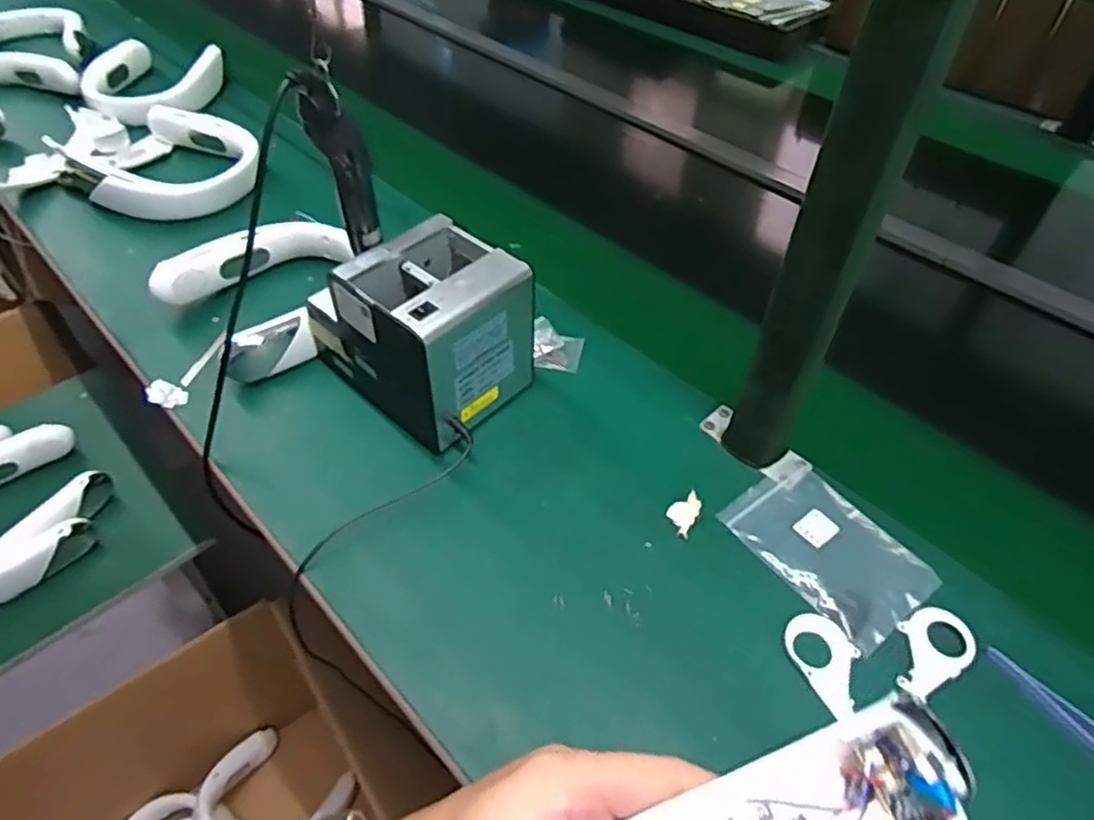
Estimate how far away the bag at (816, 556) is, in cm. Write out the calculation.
Opposite edges: (759, 481), (905, 620)
Physical span ≈ 16.4 cm
Span in pixels = √((905 − 759)² + (620 − 481)²) = 202 px
Focal length ≈ 690 px
Depth = focal length × physical span / span in pixels = 690 × 16.4 / 202 = 56.0 cm
